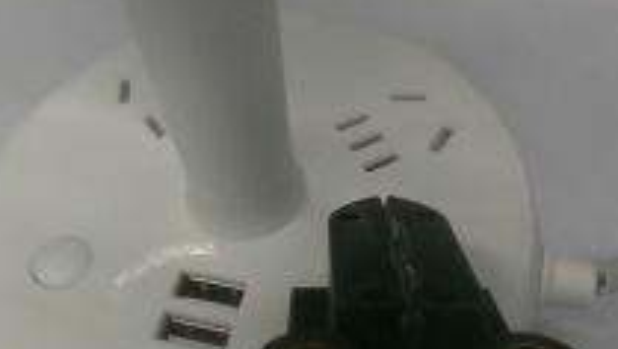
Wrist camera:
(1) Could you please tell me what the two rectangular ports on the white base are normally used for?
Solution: They are USB ports, normally used for charging or powering devices through a USB cable.
(2) The round button @ <60, 261> to the lamp stem @ <196, 45>, how far?
Solution: 5.7 cm
(3) Camera distance of the lamp stem @ <196, 45>?
Solution: 9.2 cm
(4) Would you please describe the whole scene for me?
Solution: A round white base with an upright white column sits on a pale surface. The base has a round button, narrow slots and two rectangular ports, with a white connector at its right edge. Dark gripper jaws reach in from the bottom of the view.
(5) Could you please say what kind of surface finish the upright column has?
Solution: Smooth, plain white
(6) Order point <483, 25> and the round button @ <60, 261> by distance to the camera: which is closest?
Solution: The round button @ <60, 261>
